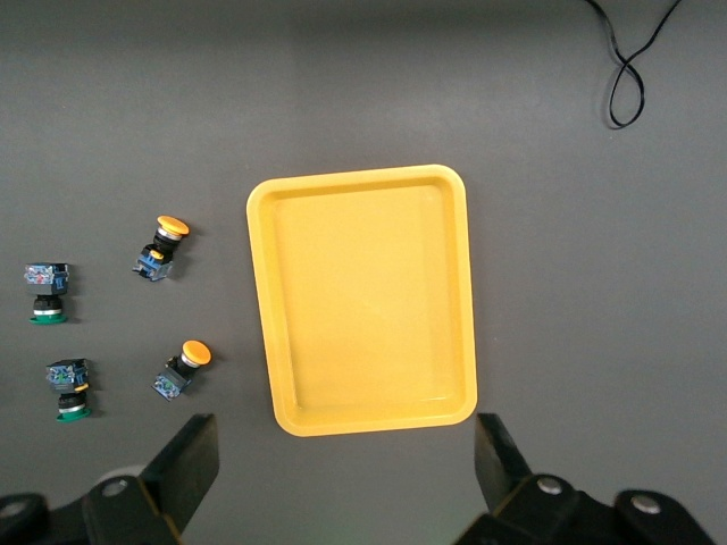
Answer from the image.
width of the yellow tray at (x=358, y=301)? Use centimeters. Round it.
27 centimeters
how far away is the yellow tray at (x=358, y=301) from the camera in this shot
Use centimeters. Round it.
58 centimeters
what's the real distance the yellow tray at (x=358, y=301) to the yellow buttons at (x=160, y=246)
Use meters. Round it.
0.26 meters
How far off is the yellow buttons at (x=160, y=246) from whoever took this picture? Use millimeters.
544 millimeters
